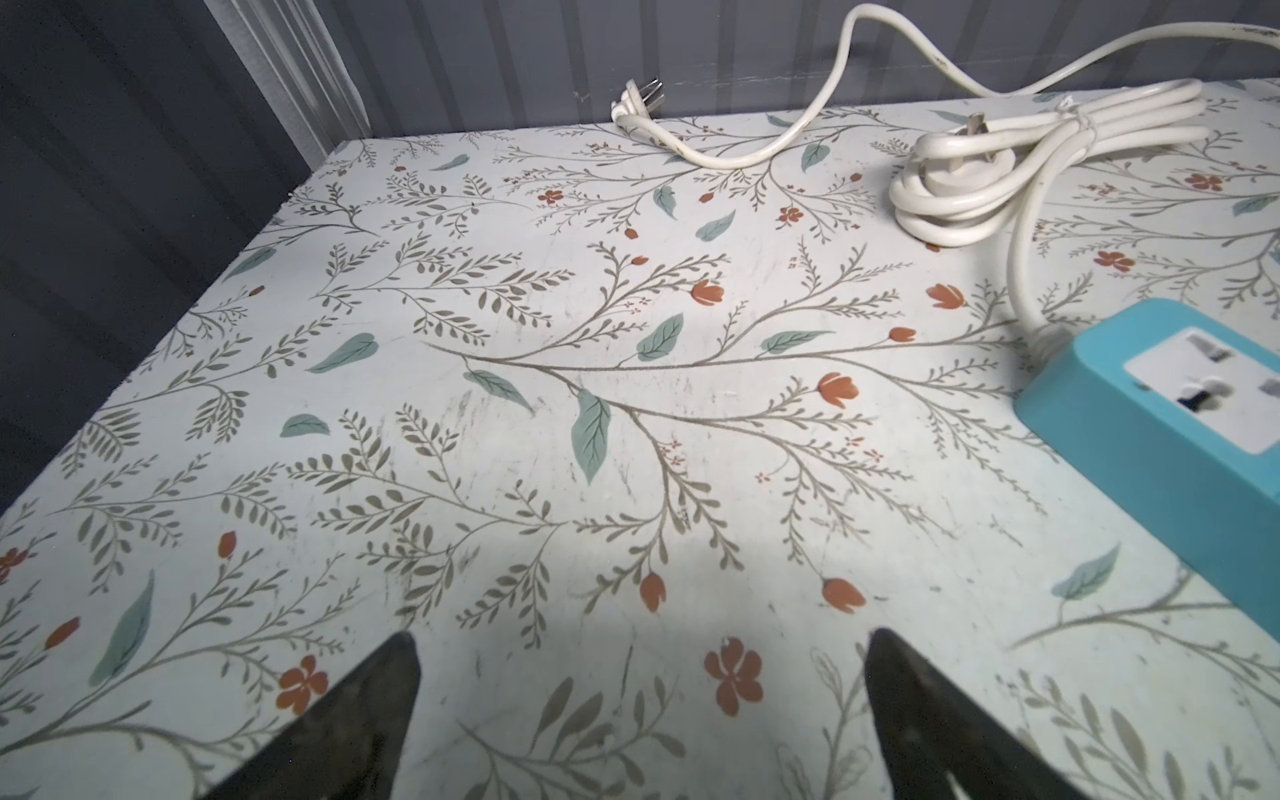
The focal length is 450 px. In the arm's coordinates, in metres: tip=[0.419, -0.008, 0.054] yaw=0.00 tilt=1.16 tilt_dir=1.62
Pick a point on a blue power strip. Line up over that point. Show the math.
Blue power strip: at (1142, 415)
Where the gripper would land: (652, 694)
Error right in the picture ~ 0.146 m
Error up in the picture ~ 0.057 m
Picture right, in the arm's axes = (cos(yaw), sin(yaw)) = (cos(0.00), sin(0.00)) = (1.000, 0.000)
Picture up, in the arm's axes = (-sin(yaw), cos(yaw)) = (0.000, 1.000)
Move = error right * picture right + error up * picture up = 0.146 * (1.000, 0.000) + 0.057 * (0.000, 1.000) = (0.146, 0.057) m
New position = tip + move = (0.419, -0.008) + (0.146, 0.057) = (0.565, 0.049) m
Length of the move = sqrt(0.146**2 + 0.057**2) = 0.157 m
Lined up before moving (within 0.02 m)? 0.157 >= 0.02, so no
